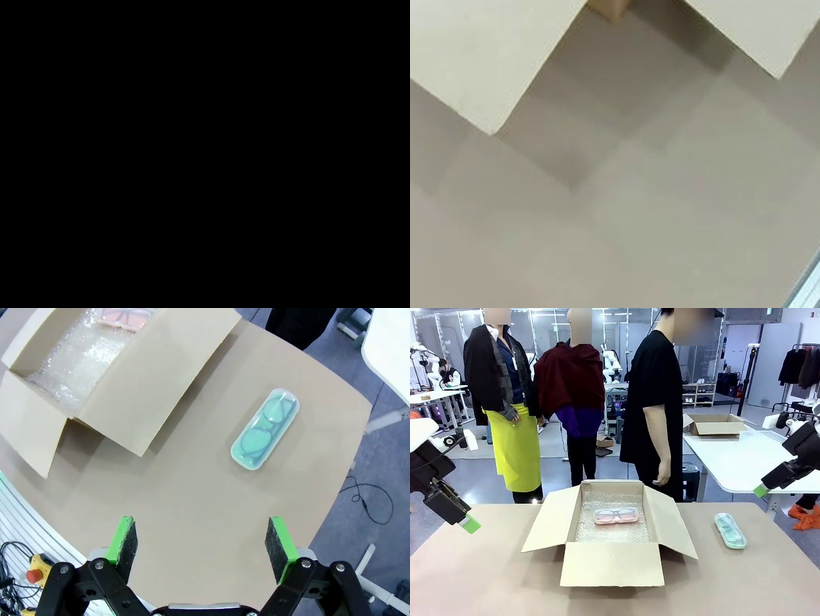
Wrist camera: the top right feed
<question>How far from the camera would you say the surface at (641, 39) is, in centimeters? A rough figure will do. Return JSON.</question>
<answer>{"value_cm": 42}</answer>
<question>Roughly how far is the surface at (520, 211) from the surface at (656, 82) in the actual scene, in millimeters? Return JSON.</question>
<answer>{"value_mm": 137}</answer>
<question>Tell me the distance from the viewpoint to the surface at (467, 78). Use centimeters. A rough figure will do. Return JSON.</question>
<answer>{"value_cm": 33}</answer>
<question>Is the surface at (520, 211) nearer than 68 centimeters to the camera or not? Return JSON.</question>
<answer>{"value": true}</answer>
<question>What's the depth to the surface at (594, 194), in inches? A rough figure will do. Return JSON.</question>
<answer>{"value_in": 16}</answer>
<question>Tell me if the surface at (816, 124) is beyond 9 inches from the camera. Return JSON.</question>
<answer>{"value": true}</answer>
